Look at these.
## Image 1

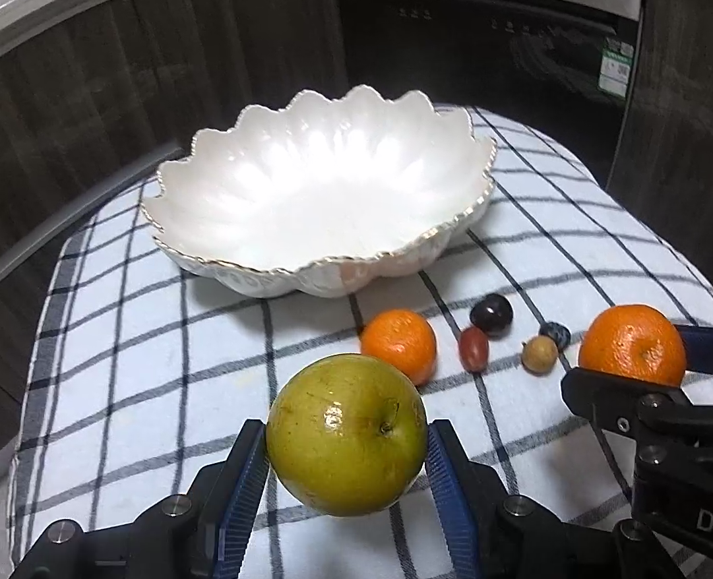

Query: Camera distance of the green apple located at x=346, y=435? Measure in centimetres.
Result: roughly 9.2 centimeters
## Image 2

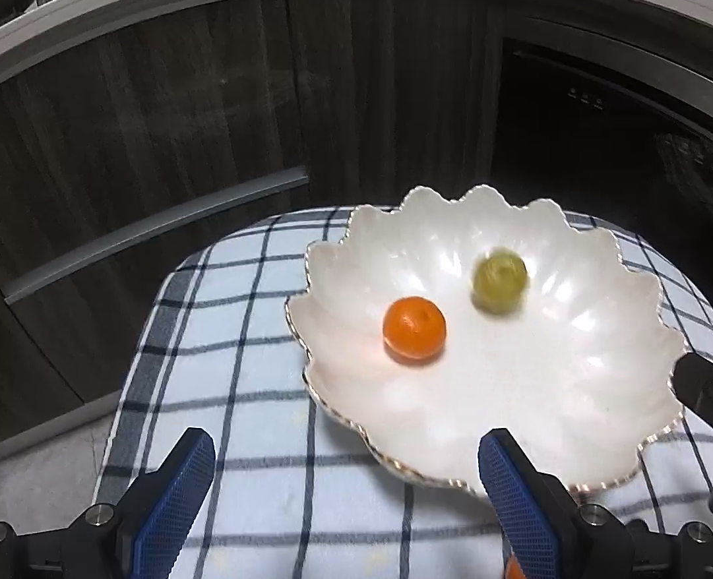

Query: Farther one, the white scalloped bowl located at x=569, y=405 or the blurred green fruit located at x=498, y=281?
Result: the blurred green fruit
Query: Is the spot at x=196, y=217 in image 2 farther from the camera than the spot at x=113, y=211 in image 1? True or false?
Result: true
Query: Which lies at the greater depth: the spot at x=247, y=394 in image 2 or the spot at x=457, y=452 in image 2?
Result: the spot at x=247, y=394 in image 2
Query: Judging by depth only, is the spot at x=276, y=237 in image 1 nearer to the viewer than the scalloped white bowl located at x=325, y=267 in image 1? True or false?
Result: false
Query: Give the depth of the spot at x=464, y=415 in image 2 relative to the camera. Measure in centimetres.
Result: roughly 25.7 centimeters
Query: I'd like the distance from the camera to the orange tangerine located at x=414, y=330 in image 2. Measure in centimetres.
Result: roughly 27.2 centimeters
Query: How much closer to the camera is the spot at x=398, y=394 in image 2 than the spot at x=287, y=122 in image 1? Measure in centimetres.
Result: 13.1 centimeters
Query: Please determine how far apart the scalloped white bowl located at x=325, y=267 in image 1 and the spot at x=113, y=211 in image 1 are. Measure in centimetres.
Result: roughly 34.6 centimeters
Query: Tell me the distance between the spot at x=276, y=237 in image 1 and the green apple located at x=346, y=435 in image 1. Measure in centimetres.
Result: roughly 26.0 centimeters
